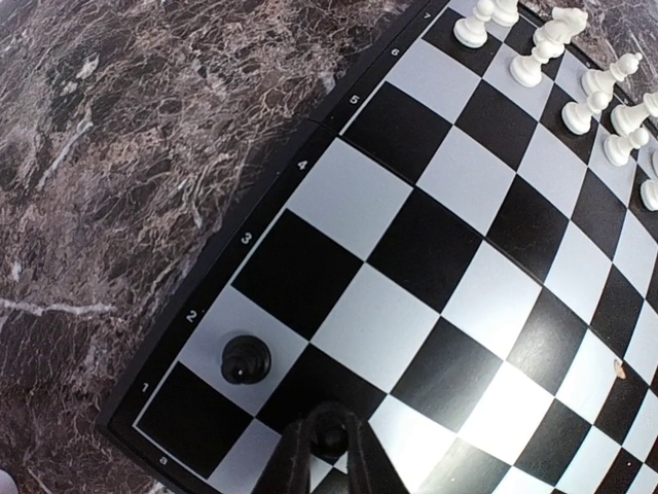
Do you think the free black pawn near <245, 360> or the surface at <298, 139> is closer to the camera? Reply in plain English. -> The free black pawn near <245, 360>, I think.
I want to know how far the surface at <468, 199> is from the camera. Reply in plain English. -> About 12.0 centimeters.
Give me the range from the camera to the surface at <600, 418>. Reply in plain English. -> 10.8 centimeters.
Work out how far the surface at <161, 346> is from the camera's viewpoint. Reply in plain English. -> It's 10.8 centimeters away.
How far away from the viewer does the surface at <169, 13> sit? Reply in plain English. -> Close to 14.7 centimeters.
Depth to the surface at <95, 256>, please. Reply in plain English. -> The depth is 12.7 centimeters.
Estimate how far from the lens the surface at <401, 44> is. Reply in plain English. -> I'd say 13.0 centimeters.
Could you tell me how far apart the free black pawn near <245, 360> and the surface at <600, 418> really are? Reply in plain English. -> 15.2 centimeters
